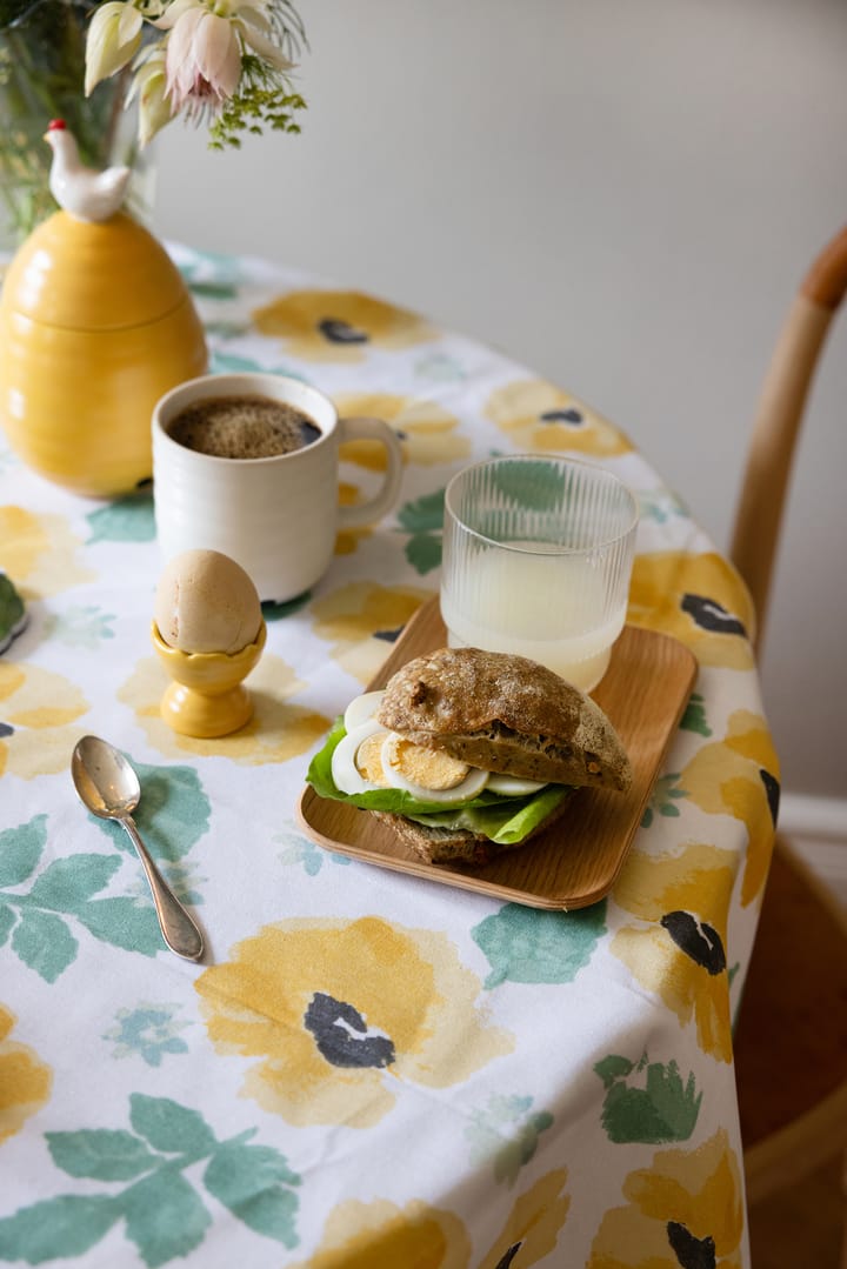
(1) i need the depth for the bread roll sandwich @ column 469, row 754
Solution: 30.9in
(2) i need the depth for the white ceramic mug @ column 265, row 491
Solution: 36.2in
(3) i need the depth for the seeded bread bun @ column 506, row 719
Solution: 30.7in
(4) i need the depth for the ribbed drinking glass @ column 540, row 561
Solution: 34.2in
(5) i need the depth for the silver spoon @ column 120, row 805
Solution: 32.8in
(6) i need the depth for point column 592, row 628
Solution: 34.9in
